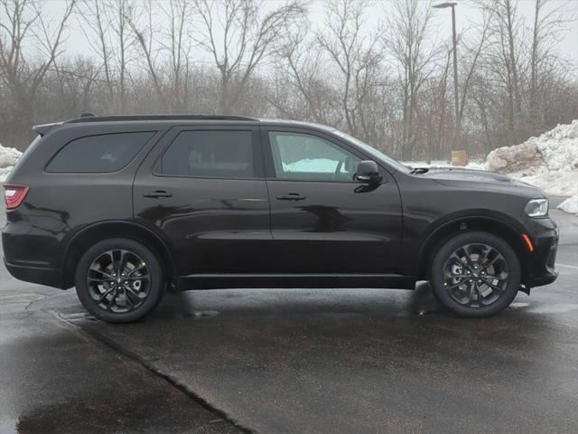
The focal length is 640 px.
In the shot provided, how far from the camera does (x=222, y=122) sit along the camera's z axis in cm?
585

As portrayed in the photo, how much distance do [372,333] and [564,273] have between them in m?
3.46

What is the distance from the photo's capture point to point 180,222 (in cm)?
562

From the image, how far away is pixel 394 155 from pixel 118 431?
30045 millimetres

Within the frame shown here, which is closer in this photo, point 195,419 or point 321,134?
point 195,419

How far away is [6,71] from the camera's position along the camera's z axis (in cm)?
3256

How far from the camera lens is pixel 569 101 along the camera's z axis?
1005 inches

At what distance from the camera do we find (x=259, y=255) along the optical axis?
5633 mm

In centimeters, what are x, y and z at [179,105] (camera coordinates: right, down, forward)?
(-555, -564, 3262)

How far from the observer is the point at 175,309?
6.25m

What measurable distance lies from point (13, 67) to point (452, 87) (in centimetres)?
2200

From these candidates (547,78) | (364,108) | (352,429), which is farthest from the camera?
(364,108)

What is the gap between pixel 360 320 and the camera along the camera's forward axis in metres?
5.72

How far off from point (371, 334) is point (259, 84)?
28.3 metres

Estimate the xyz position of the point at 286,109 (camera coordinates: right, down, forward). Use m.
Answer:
(-0.11, -5.28, 31.81)

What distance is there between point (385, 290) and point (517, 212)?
5.88ft

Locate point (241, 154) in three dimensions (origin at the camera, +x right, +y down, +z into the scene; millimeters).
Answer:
(-424, -562, 5773)

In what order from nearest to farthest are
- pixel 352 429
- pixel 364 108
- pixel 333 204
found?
1. pixel 352 429
2. pixel 333 204
3. pixel 364 108

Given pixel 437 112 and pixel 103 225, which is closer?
pixel 103 225

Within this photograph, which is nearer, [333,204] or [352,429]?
[352,429]

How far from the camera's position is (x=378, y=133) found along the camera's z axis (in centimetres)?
3300

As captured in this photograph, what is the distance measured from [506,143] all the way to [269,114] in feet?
38.5

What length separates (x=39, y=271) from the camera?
5648mm
